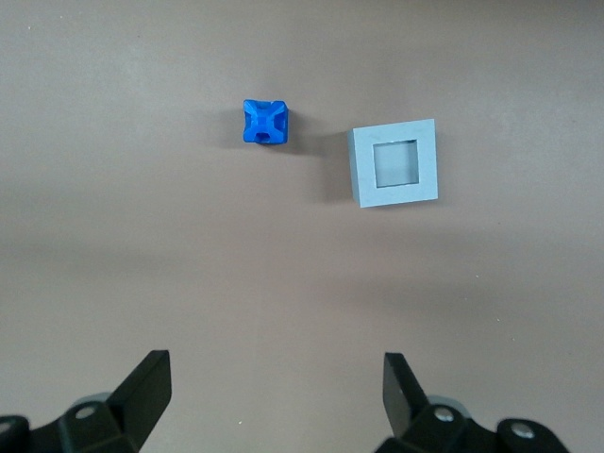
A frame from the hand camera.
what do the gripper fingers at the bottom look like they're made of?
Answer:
They look like black plastic or coated metal, with shiny metal screws.
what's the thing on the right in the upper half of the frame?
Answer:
It's a light blue square block with a square recess in its face.
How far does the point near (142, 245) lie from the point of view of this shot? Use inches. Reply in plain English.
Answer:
It's about 20 in away.
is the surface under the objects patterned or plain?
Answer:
It's mostly plain, with faint smudges and a few tiny light specks.
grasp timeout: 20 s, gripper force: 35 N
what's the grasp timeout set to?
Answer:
The grasp timeout is 20 s.
